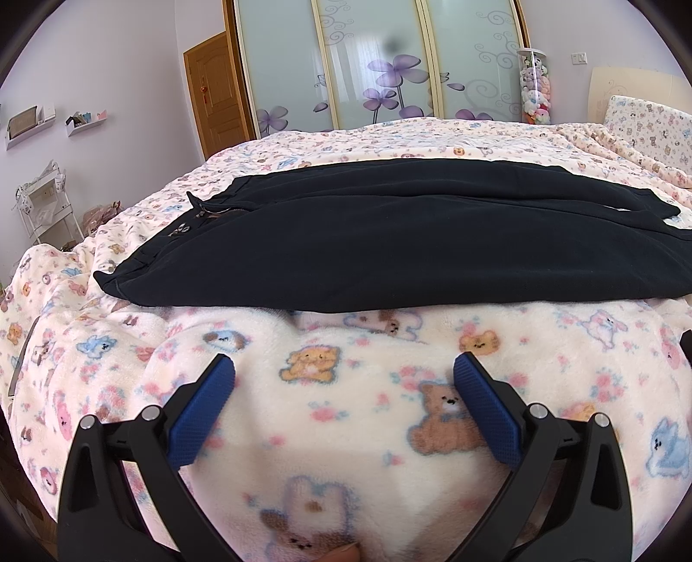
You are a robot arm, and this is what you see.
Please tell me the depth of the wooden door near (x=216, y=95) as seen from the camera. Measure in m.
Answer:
2.184m
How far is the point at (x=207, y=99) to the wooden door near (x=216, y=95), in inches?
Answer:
6.6in
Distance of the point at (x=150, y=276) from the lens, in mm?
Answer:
195mm
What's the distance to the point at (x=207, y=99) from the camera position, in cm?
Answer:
224.6cm
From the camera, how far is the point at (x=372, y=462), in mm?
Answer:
76mm
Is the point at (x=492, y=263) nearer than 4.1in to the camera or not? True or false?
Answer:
false
